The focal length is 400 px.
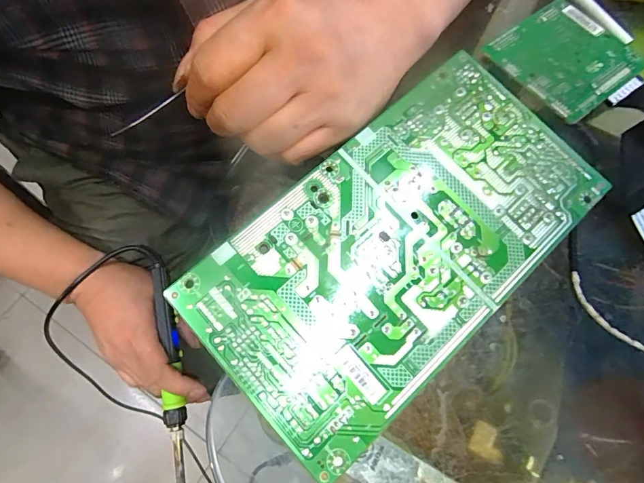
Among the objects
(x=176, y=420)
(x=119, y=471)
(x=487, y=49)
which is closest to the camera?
(x=487, y=49)

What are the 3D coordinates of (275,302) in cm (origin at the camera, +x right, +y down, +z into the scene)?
(-2.3, 2.9, 19.0)

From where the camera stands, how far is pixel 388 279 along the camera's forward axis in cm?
19.9

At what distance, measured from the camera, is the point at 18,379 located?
3.013ft

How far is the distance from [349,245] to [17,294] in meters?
1.120

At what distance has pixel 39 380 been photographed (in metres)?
0.929

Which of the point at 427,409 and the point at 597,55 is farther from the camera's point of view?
the point at 597,55

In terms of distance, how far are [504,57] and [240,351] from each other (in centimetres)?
23.4

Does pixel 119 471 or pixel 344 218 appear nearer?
pixel 344 218

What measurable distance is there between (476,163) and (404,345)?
106mm

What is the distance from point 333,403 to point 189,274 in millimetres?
88

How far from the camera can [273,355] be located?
183 mm

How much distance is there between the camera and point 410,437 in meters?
0.199

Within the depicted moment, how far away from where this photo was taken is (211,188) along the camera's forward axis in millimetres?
482

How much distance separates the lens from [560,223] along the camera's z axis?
219 millimetres

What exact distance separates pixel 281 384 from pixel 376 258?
7.5 cm

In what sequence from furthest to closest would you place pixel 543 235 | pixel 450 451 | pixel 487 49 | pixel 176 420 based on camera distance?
pixel 176 420
pixel 487 49
pixel 543 235
pixel 450 451

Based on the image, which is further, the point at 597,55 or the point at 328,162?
the point at 597,55

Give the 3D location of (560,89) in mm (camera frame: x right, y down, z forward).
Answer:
(139, -89, 245)

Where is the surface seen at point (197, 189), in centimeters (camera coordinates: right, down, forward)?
(-14.7, -6.1, 46.5)

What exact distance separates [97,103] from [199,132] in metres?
0.097

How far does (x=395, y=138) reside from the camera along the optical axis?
0.220 m

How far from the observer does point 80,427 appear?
0.905 meters
